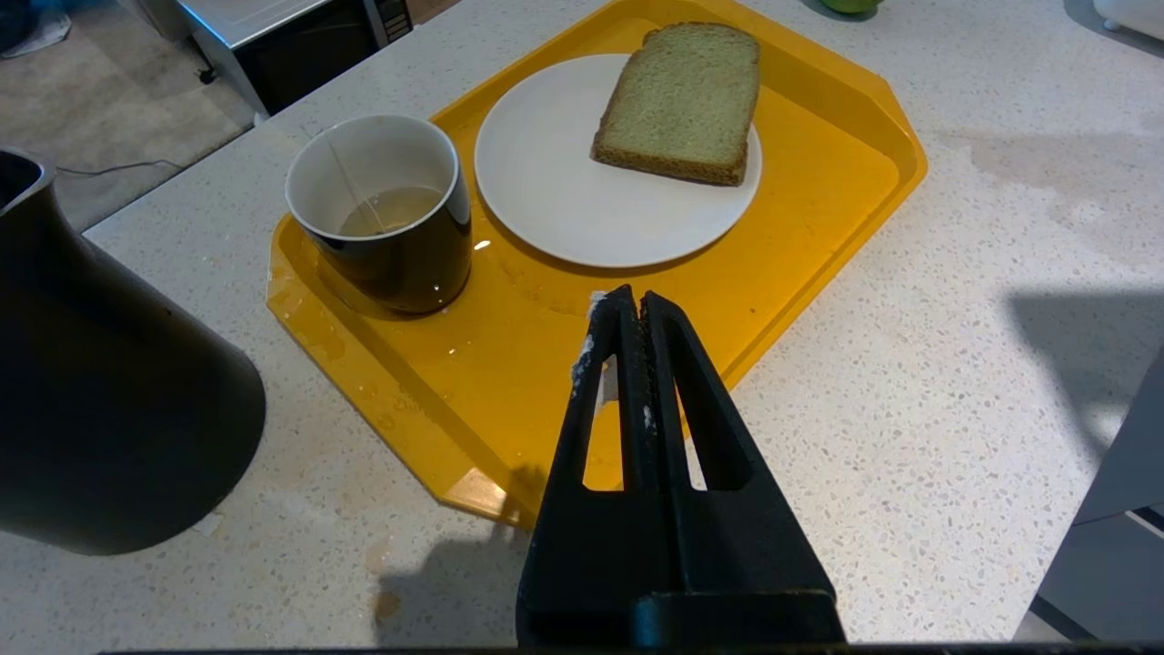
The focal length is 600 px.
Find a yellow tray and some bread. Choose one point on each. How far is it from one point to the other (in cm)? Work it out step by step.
Yellow tray: at (818, 172), depth ~ 43.3 cm
Bread: at (681, 99), depth ~ 42.3 cm
Difference across the image ~ 11.3 cm
Depth difference = 43.3 - 42.3 = 1.0 cm
Total distance = sqrt(difference across the image**2 + depth difference**2) = sqrt(11.3**2 + 1.0**2) = 11.3 cm
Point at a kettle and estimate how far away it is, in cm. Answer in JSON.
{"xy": [101, 381], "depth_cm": 24.2}
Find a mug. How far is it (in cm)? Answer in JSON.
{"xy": [381, 214], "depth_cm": 36.0}
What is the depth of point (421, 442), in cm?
30.9
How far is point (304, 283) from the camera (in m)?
0.358
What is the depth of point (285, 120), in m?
0.465
